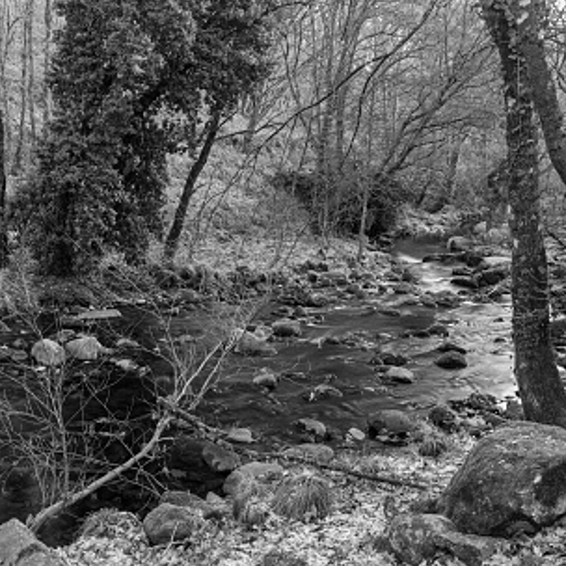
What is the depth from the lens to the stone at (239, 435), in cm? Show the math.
Edge pixels: (226, 436), (255, 438)
Real span parallel to the image plane ≈ 38.3 cm
Apparent span = sqrt((255 - 226)^2 + (438 - 436)^2) = 29 px
Focal length ≈ 670 px
Depth = focal length * real span / apparent span = 670 * 38.3 / 29 = 884.9 cm
